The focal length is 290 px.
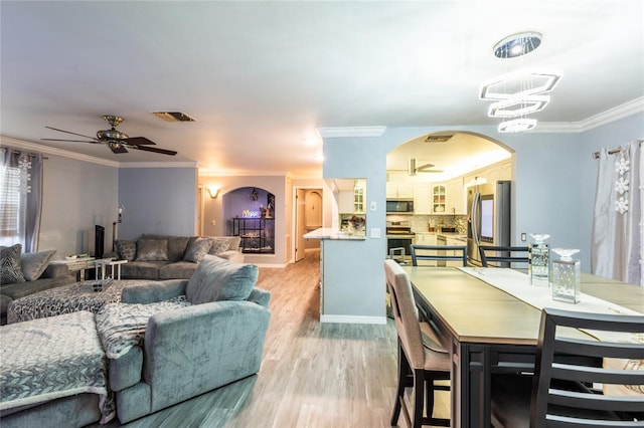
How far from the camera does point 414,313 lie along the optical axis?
1462mm

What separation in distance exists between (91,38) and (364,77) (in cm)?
181

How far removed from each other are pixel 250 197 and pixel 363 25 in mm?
7480

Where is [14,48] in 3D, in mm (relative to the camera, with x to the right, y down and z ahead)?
(-1998, -1076, 1853)

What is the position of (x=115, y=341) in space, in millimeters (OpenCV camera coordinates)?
(-1304, 803, 1798)

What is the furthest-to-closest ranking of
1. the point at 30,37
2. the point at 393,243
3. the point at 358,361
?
the point at 393,243, the point at 358,361, the point at 30,37

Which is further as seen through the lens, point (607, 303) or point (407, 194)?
point (407, 194)

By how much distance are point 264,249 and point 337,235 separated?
15.2ft

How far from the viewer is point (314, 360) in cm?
261

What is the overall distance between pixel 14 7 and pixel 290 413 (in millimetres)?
2802

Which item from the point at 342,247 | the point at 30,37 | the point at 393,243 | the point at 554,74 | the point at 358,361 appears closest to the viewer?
the point at 554,74

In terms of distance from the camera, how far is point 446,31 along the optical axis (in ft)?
5.40

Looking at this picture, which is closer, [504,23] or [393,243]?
[504,23]

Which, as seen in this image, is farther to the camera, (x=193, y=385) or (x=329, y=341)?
(x=329, y=341)

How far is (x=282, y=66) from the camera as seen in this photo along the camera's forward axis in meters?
2.06

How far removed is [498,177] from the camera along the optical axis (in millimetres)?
4543

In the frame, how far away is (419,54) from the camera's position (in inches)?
74.4

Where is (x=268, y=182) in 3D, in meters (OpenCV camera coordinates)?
(-1.40, -0.82, 7.40)

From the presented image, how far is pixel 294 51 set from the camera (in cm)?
187

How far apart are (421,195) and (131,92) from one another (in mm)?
6155

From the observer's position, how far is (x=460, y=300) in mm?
1570

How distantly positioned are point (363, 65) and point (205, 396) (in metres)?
2.66

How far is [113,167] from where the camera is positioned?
5.98 m
